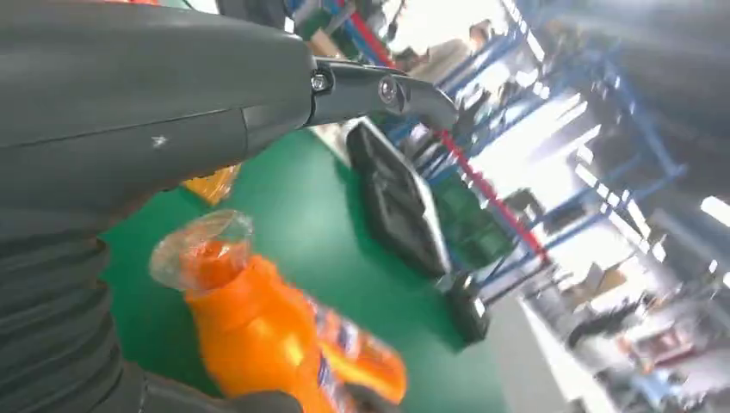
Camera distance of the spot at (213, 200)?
43.6 cm or so.
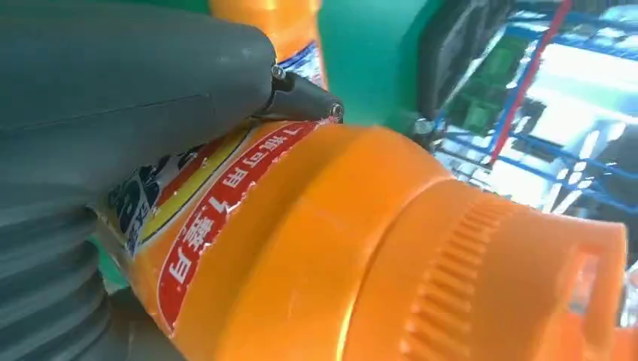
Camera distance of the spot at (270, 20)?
22.0 cm or so.
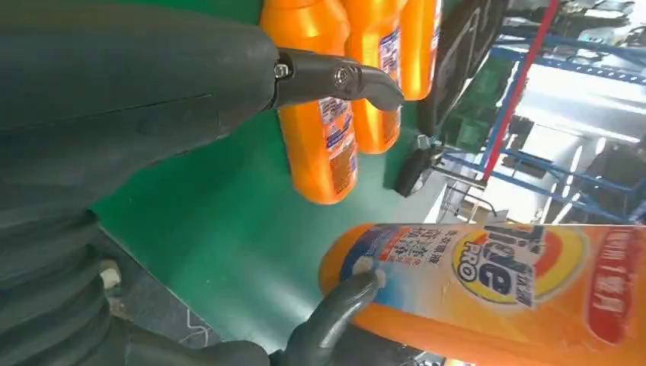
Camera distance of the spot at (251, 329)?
52.3 cm or so.
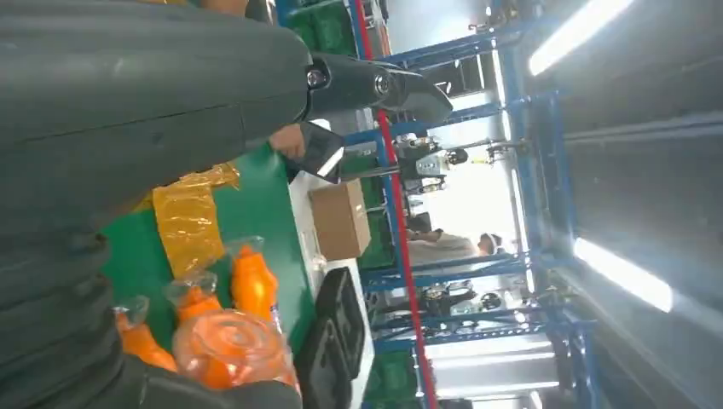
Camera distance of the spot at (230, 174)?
63.1 cm or so.
